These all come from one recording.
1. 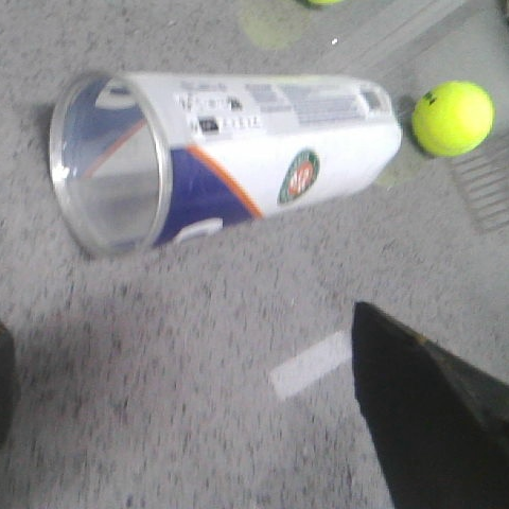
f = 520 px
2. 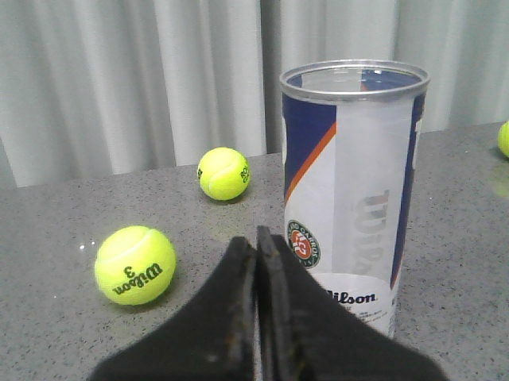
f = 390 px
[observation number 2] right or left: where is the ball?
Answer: left
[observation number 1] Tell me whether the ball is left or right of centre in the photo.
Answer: right
